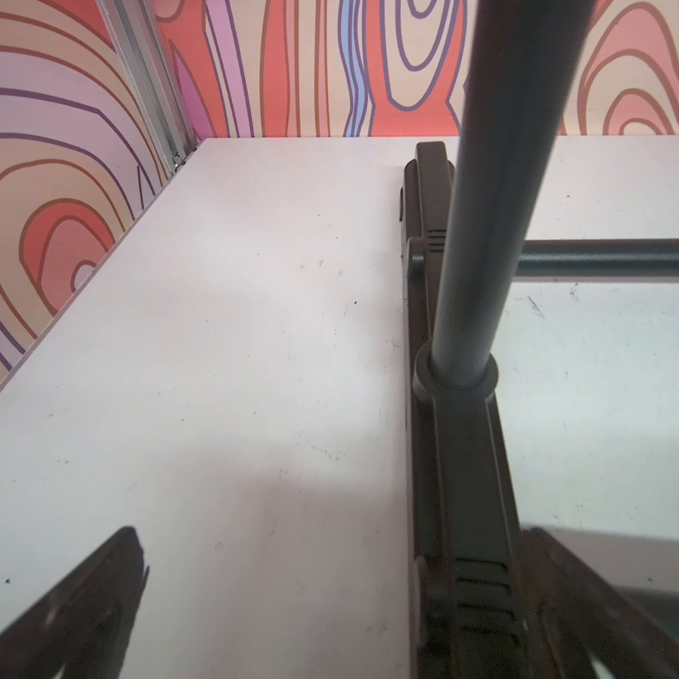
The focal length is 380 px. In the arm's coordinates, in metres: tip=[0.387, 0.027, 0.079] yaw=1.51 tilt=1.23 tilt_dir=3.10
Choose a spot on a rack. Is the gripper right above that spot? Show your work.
Rack: at (456, 471)
Where the gripper would land: (337, 606)
Gap right in the picture ≈ 0.044 m
Gap up in the picture ≈ 0.030 m
Picture right, in the arm's axes = (cos(yaw), sin(yaw)) = (cos(1.51), sin(1.51)) = (0.061, 0.998)
Picture up, in the arm's axes = (-sin(yaw), cos(yaw)) = (-0.998, 0.061)
Move = gap right × picture right + gap up × picture up = 0.044 × (0.061, 0.998) + 0.030 × (-0.998, 0.061) = (-0.027, 0.046) m
New position = tip + move = (0.387, 0.027) + (-0.027, 0.046) = (0.360, 0.073) m
Length of the move = √((-0.027)² + 0.046²) = 0.053 m
Lined up (within 0.02 m)? 0.053 ≥ 0.02, so no
